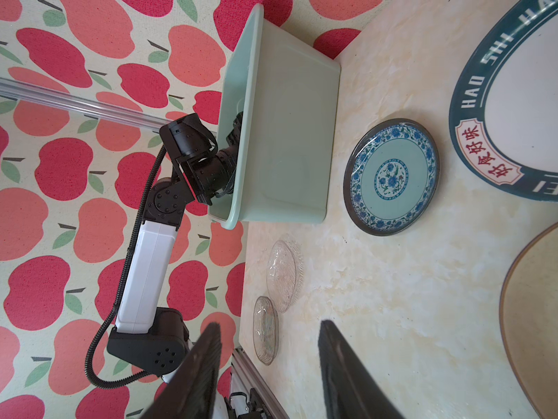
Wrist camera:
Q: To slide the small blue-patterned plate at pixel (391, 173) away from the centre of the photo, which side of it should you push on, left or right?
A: left
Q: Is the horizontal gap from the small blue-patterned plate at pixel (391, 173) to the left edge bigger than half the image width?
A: yes
